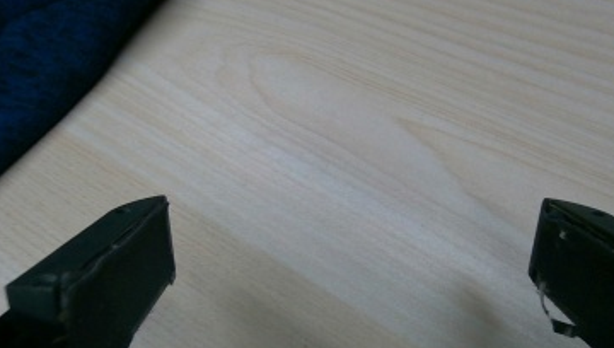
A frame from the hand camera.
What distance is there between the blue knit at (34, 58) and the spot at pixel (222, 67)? 7.5 centimeters
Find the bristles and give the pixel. I don't see the bristles anywhere in the frame.
